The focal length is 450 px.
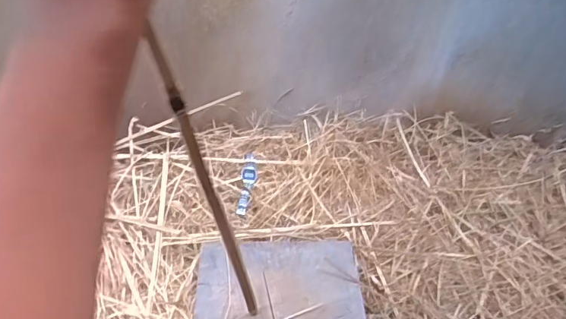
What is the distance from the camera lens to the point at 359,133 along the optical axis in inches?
41.69

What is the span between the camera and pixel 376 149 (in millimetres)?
1052

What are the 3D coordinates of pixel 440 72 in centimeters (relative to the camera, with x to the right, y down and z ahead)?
(33.9, -18.8, 103.1)

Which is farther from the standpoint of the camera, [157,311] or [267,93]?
[267,93]

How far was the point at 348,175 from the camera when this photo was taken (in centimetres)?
97.8

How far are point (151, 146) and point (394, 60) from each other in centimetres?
56.1

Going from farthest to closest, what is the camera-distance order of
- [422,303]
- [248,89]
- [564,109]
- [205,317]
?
[564,109] > [248,89] > [422,303] > [205,317]

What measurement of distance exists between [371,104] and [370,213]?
0.267 metres

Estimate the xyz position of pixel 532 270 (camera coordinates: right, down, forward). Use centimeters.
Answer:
(47.4, 21.3, 89.9)

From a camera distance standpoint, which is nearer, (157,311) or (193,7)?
(157,311)

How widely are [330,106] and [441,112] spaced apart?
0.895 ft

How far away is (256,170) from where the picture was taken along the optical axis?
0.954 metres

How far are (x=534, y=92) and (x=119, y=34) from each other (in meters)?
1.111

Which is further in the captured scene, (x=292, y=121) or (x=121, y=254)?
(x=292, y=121)

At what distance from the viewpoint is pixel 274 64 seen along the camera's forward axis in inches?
39.42

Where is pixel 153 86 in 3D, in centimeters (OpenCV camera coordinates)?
(-28.5, -15.9, 98.8)

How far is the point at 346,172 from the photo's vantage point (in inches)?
38.61

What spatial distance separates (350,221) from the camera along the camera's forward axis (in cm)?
89.8

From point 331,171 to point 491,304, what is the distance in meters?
0.381

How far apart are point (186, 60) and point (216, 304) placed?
0.540 metres

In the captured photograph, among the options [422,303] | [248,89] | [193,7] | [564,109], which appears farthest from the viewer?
[564,109]

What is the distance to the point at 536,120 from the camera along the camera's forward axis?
114.5cm

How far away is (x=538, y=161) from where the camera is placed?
114.7cm
